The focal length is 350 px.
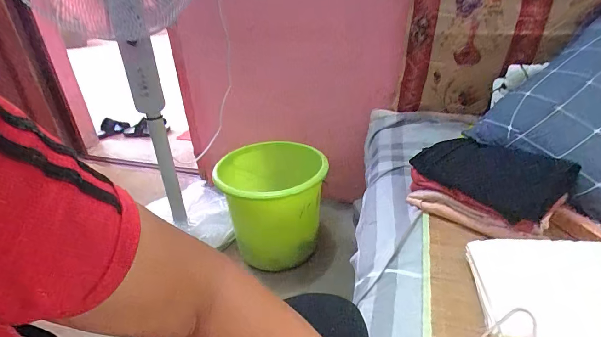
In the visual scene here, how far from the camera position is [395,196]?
810mm

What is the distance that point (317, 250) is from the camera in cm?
124.0

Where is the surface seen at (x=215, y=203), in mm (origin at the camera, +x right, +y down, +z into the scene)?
(-325, 135, 1340)

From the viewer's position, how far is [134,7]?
2.697 feet

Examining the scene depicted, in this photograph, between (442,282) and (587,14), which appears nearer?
(442,282)

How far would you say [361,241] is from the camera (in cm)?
71.1

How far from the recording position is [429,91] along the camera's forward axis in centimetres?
109.6

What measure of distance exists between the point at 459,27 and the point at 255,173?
0.76m

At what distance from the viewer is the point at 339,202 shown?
1341 millimetres

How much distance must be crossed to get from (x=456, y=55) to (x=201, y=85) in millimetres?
823

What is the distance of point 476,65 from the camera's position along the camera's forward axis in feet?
3.33

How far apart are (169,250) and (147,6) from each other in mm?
1120

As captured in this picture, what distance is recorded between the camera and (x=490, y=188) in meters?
0.68

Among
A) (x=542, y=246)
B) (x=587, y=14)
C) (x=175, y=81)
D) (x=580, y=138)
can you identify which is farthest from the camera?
(x=175, y=81)

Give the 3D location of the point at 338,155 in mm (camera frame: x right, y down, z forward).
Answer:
(172, -57, 1593)

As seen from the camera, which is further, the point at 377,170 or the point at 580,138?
the point at 377,170

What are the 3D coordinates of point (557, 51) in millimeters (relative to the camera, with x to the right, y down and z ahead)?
(676, -309, 924)

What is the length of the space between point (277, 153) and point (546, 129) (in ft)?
2.35

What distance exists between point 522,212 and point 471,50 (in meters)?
0.56

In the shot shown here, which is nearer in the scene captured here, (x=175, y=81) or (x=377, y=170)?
(x=377, y=170)

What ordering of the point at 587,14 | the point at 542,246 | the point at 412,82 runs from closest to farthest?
the point at 542,246 < the point at 587,14 < the point at 412,82

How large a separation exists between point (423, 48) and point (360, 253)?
68.0 centimetres

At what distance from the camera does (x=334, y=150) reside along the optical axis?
1.58m
